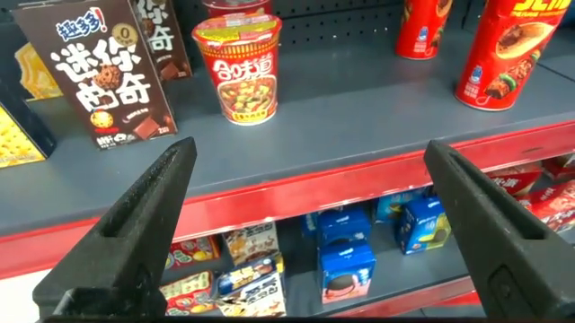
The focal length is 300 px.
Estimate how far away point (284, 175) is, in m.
0.30
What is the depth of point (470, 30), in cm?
56.8
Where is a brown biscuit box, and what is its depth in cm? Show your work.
Position in the image: (94, 76)
Edges: (57, 83), (149, 52)
Apparent span = sqrt((149 - 57)**2 + (83 - 52)**2) = 97 px
Physical span ~ 8.8 cm
Distance from the camera = focal length * physical span / apparent span = 300 * 8.8 / 97 = 27.2 cm
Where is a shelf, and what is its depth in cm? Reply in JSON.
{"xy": [359, 134], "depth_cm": 33.8}
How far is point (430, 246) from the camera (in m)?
0.65
